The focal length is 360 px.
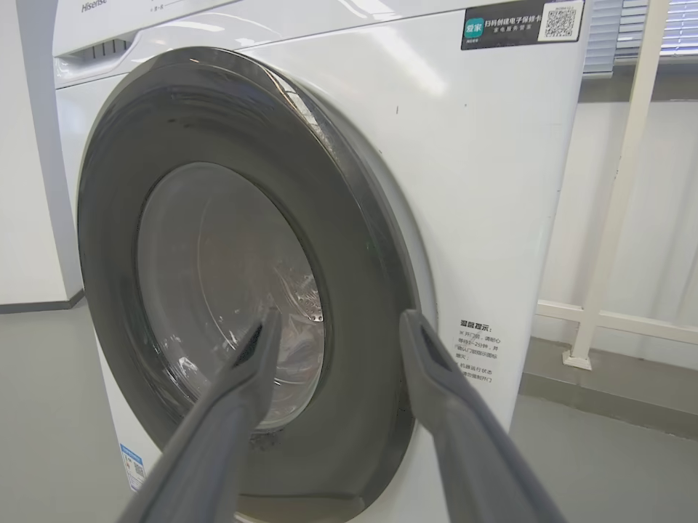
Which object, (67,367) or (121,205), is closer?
(121,205)

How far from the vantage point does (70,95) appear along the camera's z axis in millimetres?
375

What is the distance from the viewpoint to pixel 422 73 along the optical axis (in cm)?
23.7

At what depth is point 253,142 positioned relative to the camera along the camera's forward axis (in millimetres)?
268

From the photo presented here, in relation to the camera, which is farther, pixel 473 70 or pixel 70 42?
pixel 70 42

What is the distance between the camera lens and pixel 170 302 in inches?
17.18

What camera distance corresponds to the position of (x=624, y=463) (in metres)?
0.76

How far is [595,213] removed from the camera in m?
0.91

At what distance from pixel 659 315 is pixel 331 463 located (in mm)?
1005

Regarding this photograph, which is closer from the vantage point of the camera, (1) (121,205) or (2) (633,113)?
(1) (121,205)

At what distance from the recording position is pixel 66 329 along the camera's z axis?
1212 mm

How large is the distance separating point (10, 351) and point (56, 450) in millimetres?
589

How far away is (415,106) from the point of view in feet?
0.81

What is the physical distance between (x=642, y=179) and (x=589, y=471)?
66.9 centimetres

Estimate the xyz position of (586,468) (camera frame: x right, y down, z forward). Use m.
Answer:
(0.486, 0.424, 0.745)

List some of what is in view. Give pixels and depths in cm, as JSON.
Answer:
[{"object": "white railing", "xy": [620, 181], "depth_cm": 82.5}]

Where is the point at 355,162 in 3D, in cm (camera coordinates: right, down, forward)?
(0.4, -6.5, 23.6)

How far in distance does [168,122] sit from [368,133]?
0.18 m
